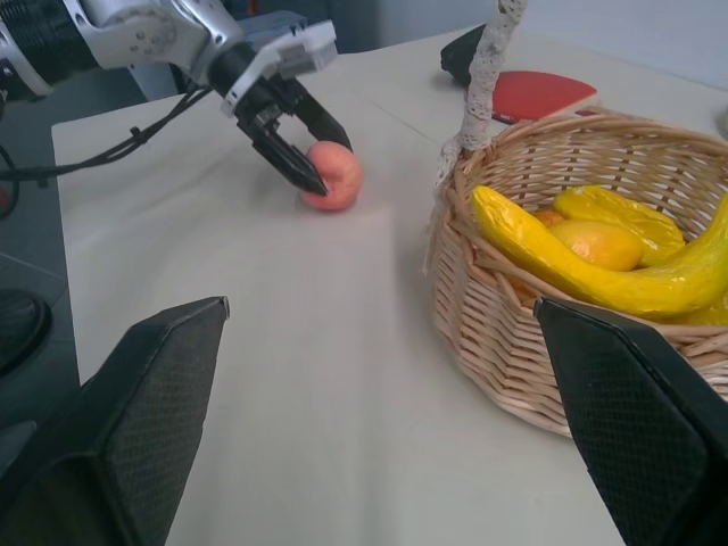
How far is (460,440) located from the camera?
0.234 m

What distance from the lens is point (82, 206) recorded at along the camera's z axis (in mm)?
414

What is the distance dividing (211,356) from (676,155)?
335mm

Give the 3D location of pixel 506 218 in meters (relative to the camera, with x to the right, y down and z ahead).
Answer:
(0.069, -0.024, 0.205)

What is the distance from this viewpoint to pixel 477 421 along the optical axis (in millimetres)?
241

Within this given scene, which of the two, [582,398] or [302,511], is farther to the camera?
[302,511]

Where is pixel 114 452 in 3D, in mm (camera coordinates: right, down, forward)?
(-30, 22, 55)

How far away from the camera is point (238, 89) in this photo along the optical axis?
31.9 cm

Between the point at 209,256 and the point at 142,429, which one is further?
the point at 209,256

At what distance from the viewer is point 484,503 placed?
21.2cm

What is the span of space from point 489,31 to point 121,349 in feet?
0.736

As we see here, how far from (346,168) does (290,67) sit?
8.5 cm

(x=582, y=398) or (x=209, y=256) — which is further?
(x=209, y=256)

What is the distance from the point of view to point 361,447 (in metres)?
0.238

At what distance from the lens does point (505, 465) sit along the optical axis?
0.223m

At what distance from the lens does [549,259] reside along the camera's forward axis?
208mm

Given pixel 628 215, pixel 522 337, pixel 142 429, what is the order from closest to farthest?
pixel 142 429 → pixel 522 337 → pixel 628 215

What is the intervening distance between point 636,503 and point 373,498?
6.83 inches

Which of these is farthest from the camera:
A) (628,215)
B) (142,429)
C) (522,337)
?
(628,215)

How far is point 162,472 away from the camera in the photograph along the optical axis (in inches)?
2.68

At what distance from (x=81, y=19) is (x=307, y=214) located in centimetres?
20.3

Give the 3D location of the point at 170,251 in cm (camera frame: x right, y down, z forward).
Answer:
(-15.1, -1.6, 36.5)

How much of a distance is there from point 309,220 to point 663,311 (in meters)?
0.261
